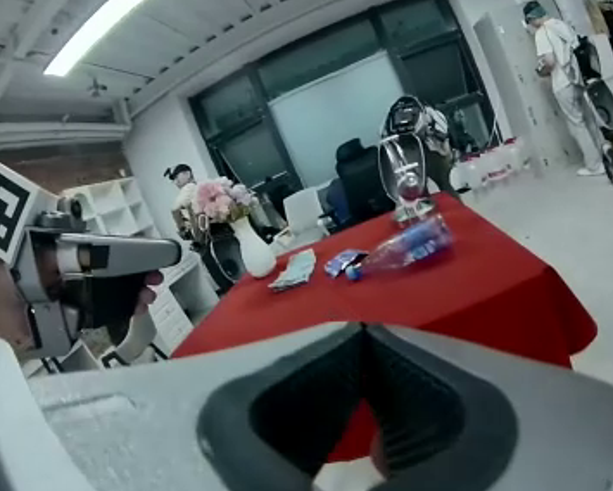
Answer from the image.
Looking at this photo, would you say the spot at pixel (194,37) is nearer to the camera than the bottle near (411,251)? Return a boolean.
false
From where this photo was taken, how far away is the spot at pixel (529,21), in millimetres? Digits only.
1213
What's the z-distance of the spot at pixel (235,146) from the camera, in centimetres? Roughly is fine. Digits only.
330
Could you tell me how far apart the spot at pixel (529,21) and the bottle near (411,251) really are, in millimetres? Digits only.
2664
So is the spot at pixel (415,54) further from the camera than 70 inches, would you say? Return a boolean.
true
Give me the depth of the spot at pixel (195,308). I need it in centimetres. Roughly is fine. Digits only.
342
